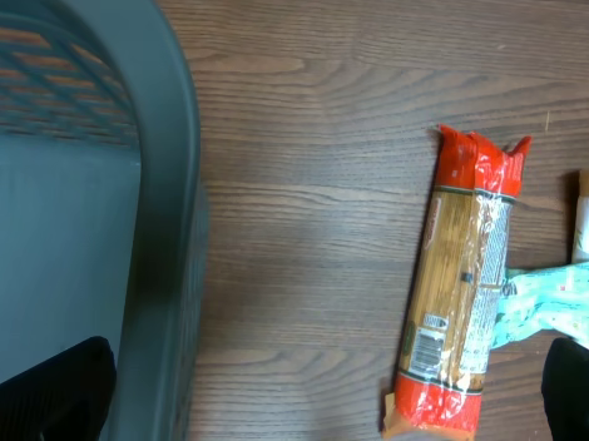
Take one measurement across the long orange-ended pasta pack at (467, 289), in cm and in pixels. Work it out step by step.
Physical size ≈ 7.5 cm
Endpoints: (415, 279), (498, 295)
Apparent size = √((498 − 415)² + (295 − 279)²) = 85 px
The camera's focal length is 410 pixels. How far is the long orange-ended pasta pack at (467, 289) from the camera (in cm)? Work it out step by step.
Depth = focal length × physical size ÷ apparent size = 410 × 7.5 ÷ 85 = 36.2 cm
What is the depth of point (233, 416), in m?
0.397
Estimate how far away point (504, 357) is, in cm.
41.7
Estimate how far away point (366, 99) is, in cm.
40.3
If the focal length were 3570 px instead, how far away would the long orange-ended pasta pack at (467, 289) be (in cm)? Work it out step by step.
Depth = focal length × physical size ÷ apparent size = 3570 × 7.5 ÷ 85 = 315.0 cm
